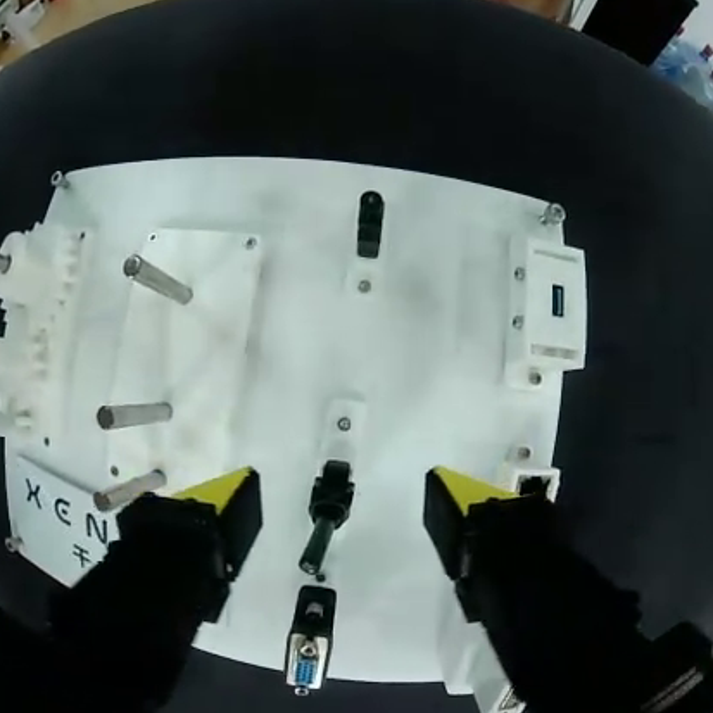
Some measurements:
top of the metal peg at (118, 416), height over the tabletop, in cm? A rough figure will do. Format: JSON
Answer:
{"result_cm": 5}
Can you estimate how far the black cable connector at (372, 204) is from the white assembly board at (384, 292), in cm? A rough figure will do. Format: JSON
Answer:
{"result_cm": 5}
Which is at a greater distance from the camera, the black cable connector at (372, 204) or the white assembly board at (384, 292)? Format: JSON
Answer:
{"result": "white assembly board"}
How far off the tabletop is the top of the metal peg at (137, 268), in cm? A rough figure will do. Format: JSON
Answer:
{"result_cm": 5}
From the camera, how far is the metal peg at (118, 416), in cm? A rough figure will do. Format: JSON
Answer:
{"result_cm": 10}
